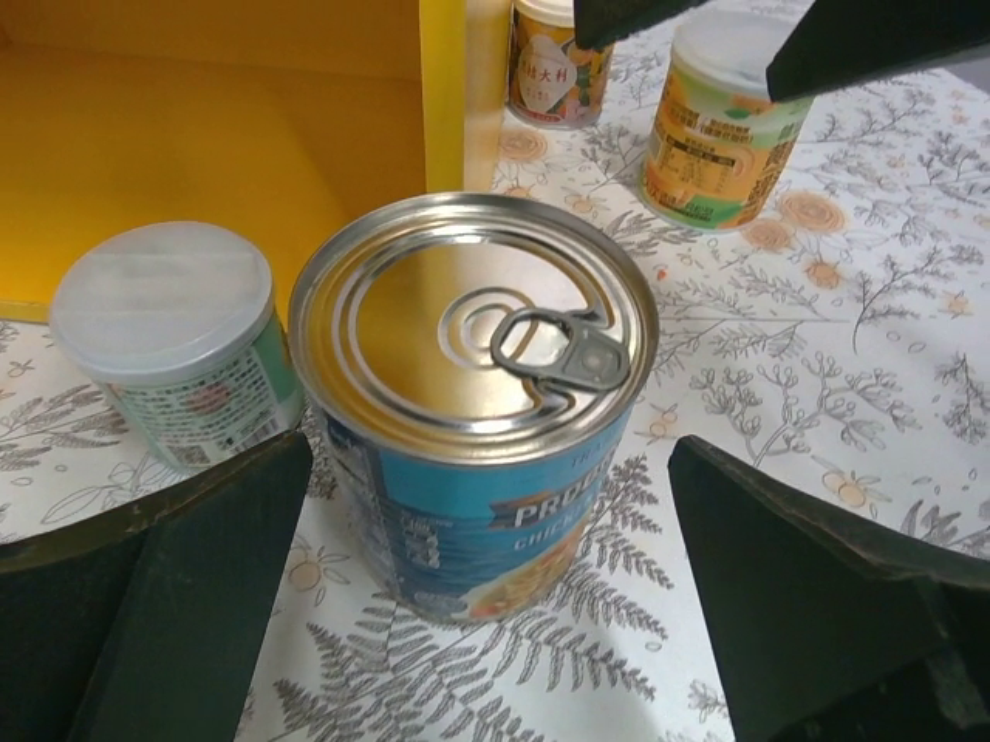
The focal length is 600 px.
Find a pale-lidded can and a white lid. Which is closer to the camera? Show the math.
Pale-lidded can: pixel (723, 139), depth: about 29.3 cm
White lid: pixel (160, 300), depth: about 19.1 cm
Compare the depths: 19.1 < 29.3
Closer: white lid
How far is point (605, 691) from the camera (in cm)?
19.2
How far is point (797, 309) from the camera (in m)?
0.30
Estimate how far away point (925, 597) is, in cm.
6.3
